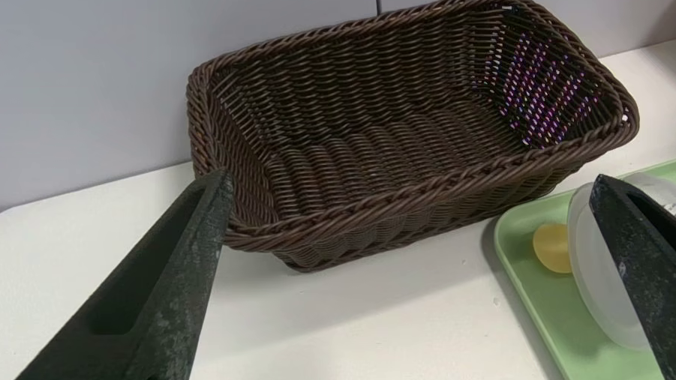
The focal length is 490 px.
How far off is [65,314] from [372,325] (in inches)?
9.65

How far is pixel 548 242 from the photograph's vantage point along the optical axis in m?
0.34

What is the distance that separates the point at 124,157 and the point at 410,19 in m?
0.29

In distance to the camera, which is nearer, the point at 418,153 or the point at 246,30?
the point at 246,30

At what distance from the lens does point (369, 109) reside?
0.46 metres

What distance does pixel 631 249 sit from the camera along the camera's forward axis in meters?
0.10

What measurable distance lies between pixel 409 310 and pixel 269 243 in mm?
124

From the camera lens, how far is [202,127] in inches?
13.95

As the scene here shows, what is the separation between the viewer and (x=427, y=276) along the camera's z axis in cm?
36.5

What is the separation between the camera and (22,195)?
1.558 ft

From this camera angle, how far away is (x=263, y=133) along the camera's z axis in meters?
0.45

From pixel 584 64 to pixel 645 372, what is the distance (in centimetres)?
21.7

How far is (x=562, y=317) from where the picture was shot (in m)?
0.32

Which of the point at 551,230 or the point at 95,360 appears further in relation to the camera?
the point at 551,230

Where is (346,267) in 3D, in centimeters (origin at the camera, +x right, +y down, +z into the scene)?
(0.7, 6.2, 38.2)

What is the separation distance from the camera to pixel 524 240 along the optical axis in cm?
36.8

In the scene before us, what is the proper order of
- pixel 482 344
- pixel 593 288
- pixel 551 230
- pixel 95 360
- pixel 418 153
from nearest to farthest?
1. pixel 95 360
2. pixel 593 288
3. pixel 482 344
4. pixel 551 230
5. pixel 418 153

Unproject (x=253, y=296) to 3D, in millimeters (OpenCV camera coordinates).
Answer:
(-64, 83, 378)

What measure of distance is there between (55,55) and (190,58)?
9.8cm

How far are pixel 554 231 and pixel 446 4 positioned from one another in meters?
0.21

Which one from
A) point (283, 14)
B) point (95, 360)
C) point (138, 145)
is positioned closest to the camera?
point (95, 360)

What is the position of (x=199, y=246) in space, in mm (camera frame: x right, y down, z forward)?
(-28, 11, 99)

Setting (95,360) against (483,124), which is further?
(483,124)
